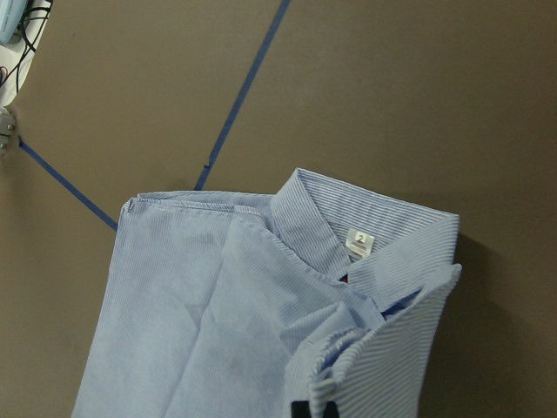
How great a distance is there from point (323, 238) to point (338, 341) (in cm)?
19.0

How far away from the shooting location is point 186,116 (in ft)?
1.521

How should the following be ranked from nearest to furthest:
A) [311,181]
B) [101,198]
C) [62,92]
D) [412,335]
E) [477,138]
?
[412,335] → [477,138] → [311,181] → [101,198] → [62,92]

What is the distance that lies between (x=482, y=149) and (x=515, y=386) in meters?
0.181

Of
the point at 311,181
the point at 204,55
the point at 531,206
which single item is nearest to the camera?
the point at 531,206

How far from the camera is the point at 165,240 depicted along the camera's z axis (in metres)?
0.463

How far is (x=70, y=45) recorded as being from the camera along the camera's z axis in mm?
583

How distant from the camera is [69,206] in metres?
0.555

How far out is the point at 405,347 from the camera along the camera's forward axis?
0.209 meters

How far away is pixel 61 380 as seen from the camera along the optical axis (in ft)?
1.758

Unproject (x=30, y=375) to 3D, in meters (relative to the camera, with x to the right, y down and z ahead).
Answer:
(-0.355, 0.239, 0.569)

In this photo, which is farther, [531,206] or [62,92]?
[62,92]

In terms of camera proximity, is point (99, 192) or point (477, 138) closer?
point (477, 138)

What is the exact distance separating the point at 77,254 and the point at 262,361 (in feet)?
1.000

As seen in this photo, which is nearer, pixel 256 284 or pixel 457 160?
pixel 457 160

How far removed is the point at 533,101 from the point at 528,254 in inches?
4.59

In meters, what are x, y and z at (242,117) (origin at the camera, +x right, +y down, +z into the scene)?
(-0.040, -0.095, 0.428)

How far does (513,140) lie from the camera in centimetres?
31.0

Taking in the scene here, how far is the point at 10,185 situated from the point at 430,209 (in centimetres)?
62.3

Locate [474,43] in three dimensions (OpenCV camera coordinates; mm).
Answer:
(160, -135, 329)

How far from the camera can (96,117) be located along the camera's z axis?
541mm

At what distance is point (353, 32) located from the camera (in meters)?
0.379

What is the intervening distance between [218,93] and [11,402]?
0.542 meters
